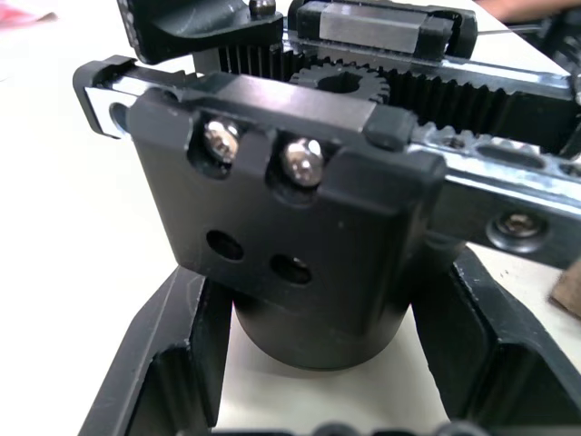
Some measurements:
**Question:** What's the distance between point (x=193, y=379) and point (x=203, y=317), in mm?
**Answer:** 10 mm

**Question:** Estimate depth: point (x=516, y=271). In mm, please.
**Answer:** 117 mm

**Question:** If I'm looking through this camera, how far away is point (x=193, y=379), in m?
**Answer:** 0.061 m

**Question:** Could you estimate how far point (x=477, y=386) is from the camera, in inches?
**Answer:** 2.4 in

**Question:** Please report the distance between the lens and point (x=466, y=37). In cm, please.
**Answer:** 6.9 cm

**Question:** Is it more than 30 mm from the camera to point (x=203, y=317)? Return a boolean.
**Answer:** true

